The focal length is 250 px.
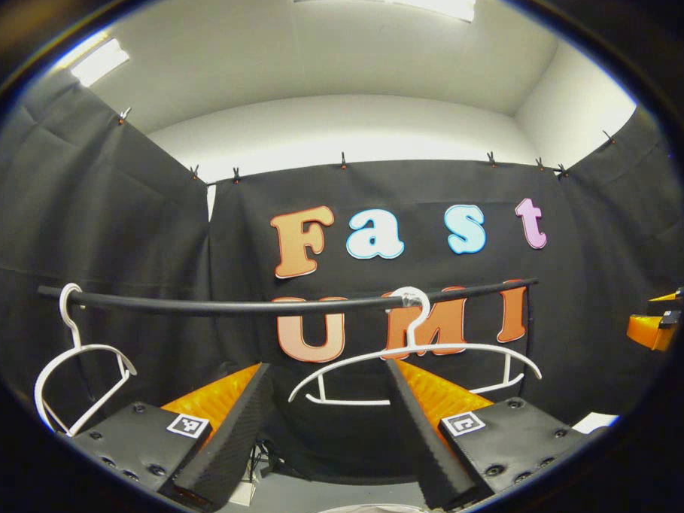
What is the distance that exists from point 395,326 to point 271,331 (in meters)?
0.454

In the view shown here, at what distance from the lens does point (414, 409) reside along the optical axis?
0.275 feet

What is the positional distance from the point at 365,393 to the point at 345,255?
2.271ft

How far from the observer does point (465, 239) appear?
2.598 feet

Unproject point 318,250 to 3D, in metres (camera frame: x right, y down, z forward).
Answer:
(-0.080, -0.025, 0.821)

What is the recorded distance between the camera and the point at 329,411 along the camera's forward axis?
869 mm

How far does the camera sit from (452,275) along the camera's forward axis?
77.3 cm

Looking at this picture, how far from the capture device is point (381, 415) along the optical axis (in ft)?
2.844

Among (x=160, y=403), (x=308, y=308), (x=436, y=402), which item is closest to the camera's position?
(x=436, y=402)

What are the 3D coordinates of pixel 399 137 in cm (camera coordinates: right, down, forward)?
(31.0, -69.9, 108.2)

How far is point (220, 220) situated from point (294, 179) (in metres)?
0.377

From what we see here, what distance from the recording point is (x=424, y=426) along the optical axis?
7.0cm

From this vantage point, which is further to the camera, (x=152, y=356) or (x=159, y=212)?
(x=159, y=212)

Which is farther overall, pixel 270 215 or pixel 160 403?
pixel 270 215

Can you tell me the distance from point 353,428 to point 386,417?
17.5 centimetres

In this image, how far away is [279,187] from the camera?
938 mm

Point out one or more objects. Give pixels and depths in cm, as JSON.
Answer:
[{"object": "rail", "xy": [238, 306], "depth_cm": 21.7}]

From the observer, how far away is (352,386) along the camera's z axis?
905mm
